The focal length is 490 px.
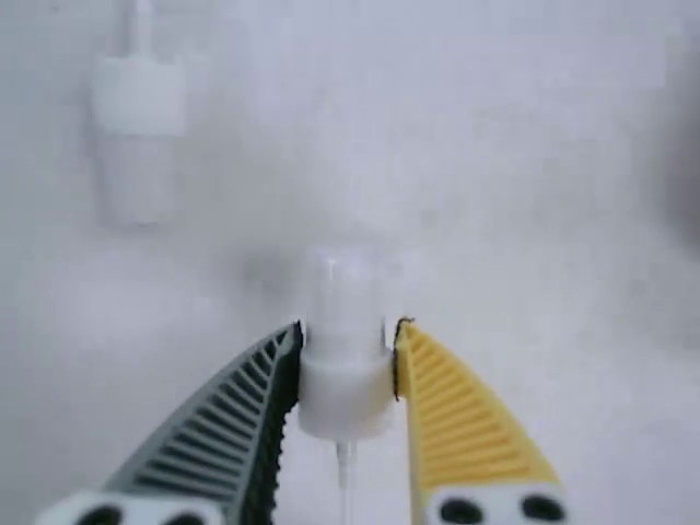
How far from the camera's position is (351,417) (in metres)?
0.12

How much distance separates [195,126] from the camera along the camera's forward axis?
13.9 cm

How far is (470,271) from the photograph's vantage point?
0.15 m

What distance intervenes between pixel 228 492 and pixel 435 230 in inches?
3.65

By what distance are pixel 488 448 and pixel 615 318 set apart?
0.280ft

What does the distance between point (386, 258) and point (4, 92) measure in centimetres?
11.8

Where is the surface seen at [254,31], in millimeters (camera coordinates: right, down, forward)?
(-26, -62, 132)

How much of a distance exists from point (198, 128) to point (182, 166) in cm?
1.2

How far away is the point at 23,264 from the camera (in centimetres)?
15.2

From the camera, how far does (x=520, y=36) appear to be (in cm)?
13.1

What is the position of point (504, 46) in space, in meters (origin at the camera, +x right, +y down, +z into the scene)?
(0.040, -0.058, 0.132)

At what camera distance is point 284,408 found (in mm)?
109

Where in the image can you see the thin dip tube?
(346, 480)

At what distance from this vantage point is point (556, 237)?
145mm

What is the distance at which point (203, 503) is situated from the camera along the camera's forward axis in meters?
0.07
